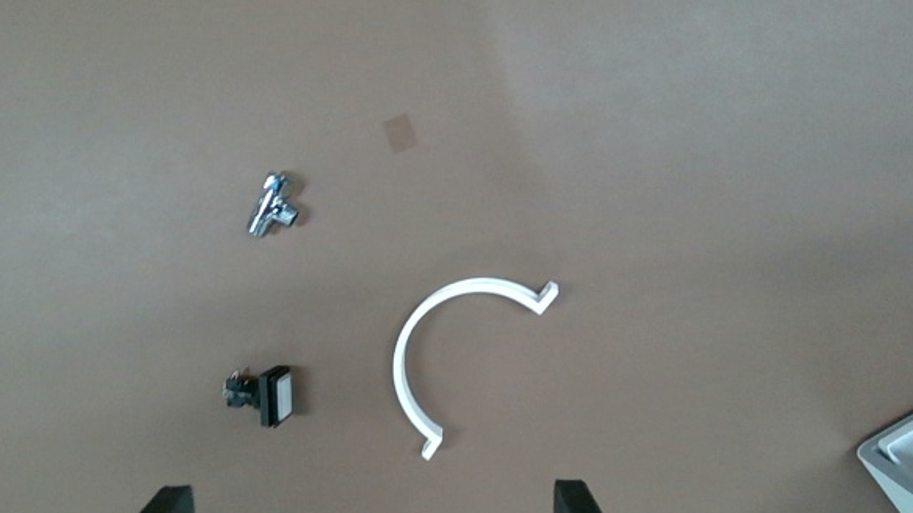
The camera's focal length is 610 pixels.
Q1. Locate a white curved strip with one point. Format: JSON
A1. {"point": [411, 328]}

